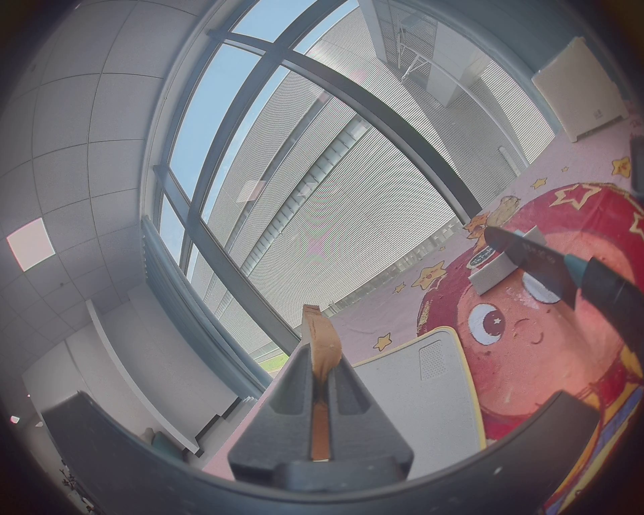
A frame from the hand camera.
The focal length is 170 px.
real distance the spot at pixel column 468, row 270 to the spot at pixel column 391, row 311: 0.132 metres.
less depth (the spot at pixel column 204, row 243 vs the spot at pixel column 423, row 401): The spot at pixel column 423, row 401.
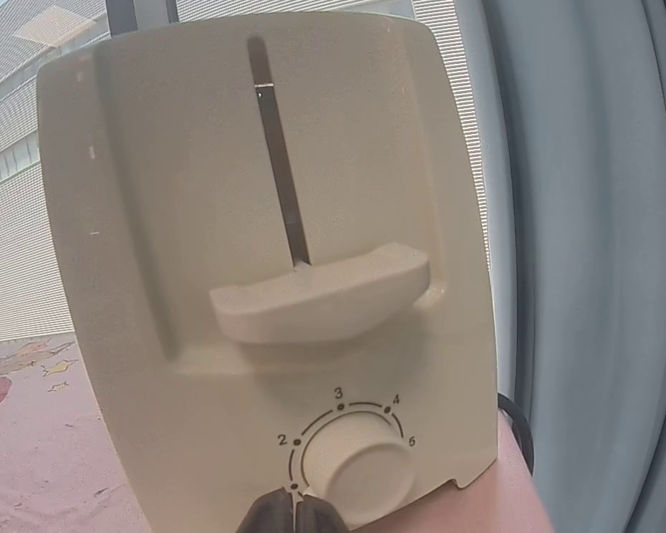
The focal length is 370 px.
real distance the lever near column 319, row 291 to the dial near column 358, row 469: 0.045 metres.
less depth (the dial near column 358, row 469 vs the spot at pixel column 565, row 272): The dial near column 358, row 469.
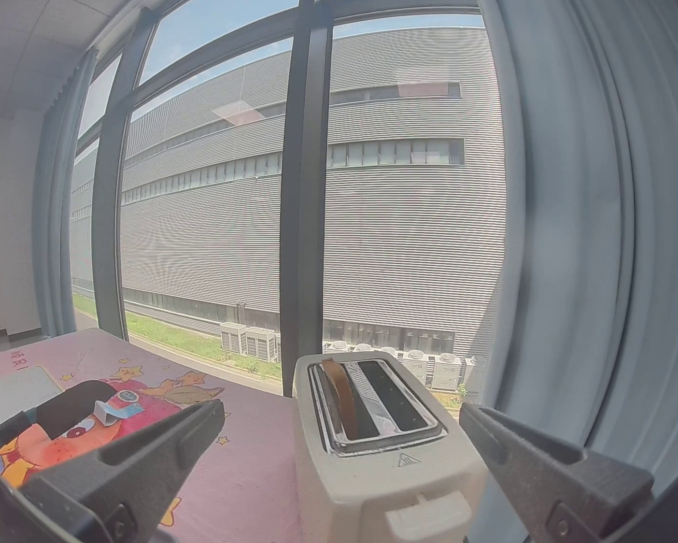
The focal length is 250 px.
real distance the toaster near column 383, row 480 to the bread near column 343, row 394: 0.084 metres.
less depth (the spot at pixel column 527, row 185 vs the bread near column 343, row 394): The bread near column 343, row 394.
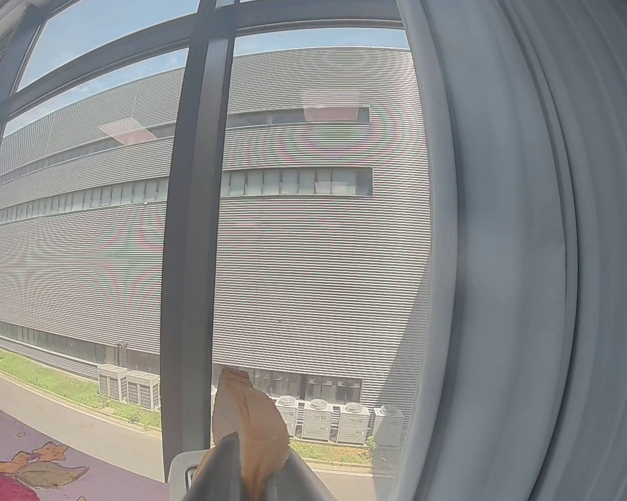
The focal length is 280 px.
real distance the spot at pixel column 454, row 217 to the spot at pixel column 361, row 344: 0.338 metres.
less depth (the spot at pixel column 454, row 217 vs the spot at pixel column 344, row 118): The spot at pixel column 454, row 217.
